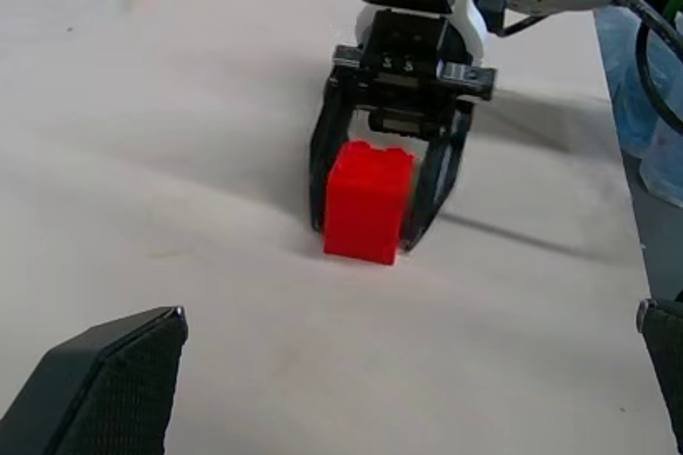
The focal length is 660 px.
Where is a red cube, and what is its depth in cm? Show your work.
Position in the image: (367, 205)
Edges: (356, 259), (376, 146)
Apparent size = sqrt((376 - 356)^2 + (259 - 146)^2) = 115 px
Physical size: about 4.8 cm
Depth = focal length * physical size / apparent size = 660 * 4.8 / 115 = 27.5 cm
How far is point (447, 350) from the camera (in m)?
0.24
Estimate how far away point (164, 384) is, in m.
0.09
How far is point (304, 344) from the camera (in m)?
0.24
